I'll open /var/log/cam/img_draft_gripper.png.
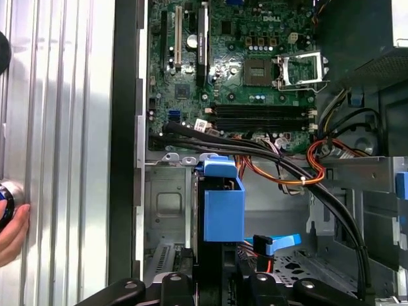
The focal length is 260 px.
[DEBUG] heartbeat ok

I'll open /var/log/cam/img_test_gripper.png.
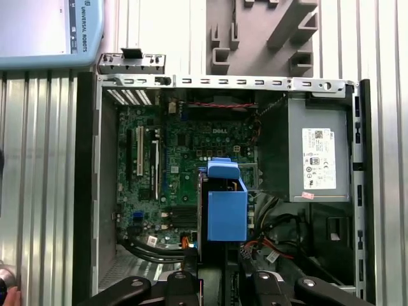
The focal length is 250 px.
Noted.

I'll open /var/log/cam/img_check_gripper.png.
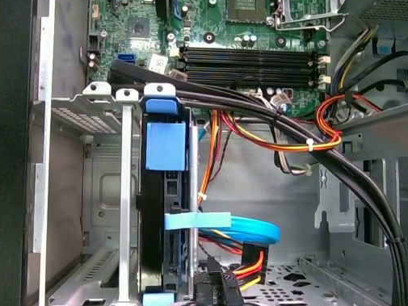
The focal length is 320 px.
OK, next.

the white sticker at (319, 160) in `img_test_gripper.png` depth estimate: 321 millimetres
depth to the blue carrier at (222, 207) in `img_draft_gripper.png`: 124 millimetres
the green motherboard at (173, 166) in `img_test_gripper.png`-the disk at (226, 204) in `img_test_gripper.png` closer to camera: the disk
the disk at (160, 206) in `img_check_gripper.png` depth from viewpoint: 177 millimetres
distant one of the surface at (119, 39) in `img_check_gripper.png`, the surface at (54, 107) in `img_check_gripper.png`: the surface at (119, 39) in `img_check_gripper.png`
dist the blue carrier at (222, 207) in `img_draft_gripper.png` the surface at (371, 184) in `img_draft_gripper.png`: 215 millimetres
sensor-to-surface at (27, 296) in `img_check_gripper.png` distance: 152 millimetres
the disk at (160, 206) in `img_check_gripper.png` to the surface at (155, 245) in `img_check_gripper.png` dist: 22 millimetres
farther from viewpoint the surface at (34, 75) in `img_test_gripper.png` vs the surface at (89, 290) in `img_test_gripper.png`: the surface at (34, 75) in `img_test_gripper.png`
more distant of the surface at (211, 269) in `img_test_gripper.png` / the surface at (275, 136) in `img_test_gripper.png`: the surface at (275, 136) in `img_test_gripper.png`
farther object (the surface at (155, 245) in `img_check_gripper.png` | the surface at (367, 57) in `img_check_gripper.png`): the surface at (367, 57) in `img_check_gripper.png`
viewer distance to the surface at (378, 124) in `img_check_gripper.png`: 256 millimetres
